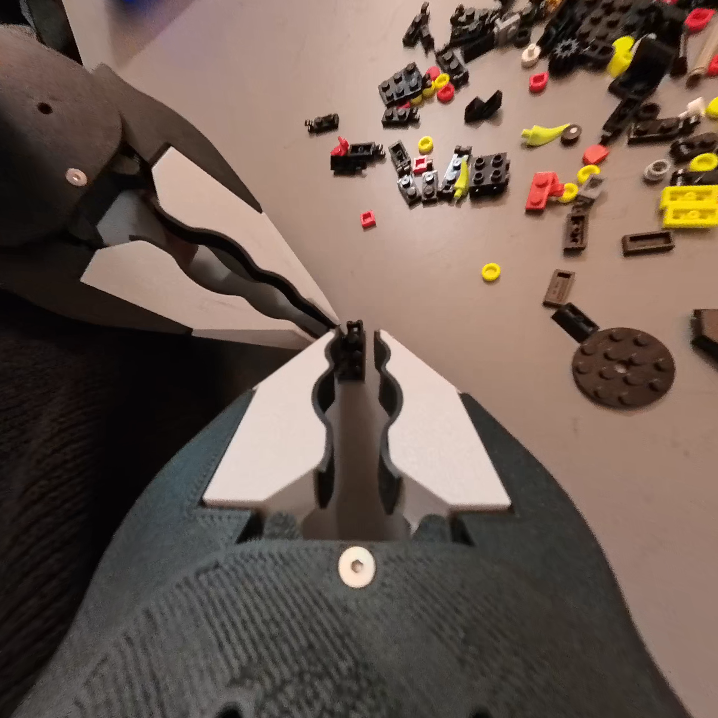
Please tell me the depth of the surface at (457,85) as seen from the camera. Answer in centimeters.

16.7cm

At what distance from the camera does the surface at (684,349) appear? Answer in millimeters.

116mm

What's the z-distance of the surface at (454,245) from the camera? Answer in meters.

0.154m

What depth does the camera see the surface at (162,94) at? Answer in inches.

10.5in

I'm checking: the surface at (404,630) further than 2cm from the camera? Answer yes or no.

yes

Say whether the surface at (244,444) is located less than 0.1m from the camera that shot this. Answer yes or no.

yes

